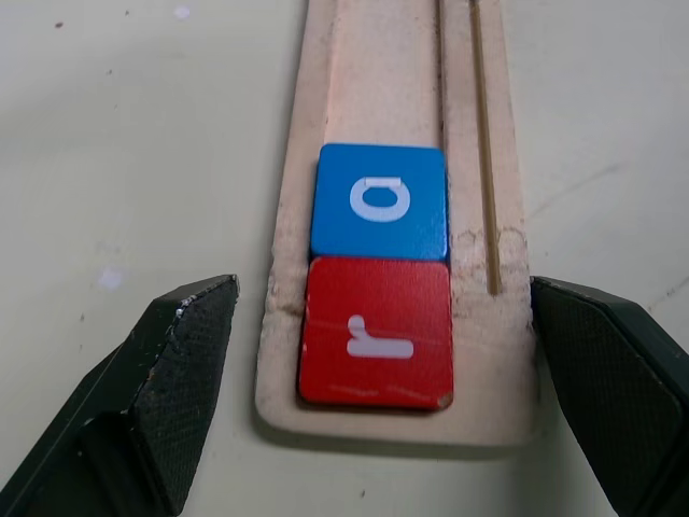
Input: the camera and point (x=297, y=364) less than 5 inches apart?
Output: yes
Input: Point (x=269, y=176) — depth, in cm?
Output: roughly 11.3 centimetres
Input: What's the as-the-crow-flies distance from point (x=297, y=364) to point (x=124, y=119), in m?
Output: roughly 0.088 metres
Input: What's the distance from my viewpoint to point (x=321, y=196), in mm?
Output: roughly 100 millimetres
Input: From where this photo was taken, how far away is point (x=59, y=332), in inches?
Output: roughly 3.9 inches
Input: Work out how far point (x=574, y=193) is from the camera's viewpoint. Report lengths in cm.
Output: roughly 11.1 centimetres
